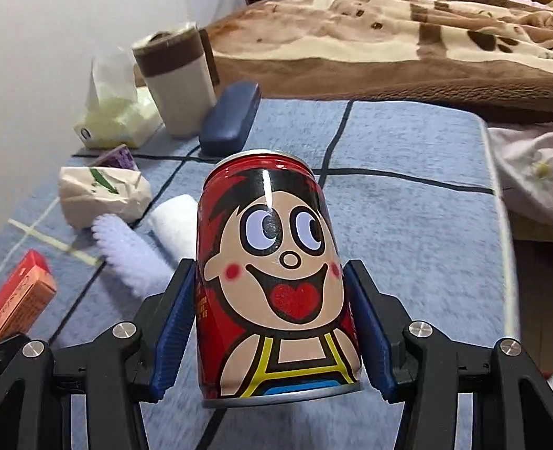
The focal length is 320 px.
Q: From this vantage point, how far off is the surface at (424, 252)? Measure in mm. A rough figure will do.
A: 210
Q: From this vantage point, how far off is the surface at (290, 26)? Measure in mm. A rough figure will do.
A: 828
Q: From this vantage point, how far off is the surface at (349, 176)? Measure in mm. A rough figure will do.
A: 277
Q: From this vantage point, how far off is the surface at (303, 278)? Measure in mm. A rough figure will do.
A: 92
Q: From this vantage point, how far off is the surface at (520, 109)? Measure in mm. A rough figure will do.
A: 352
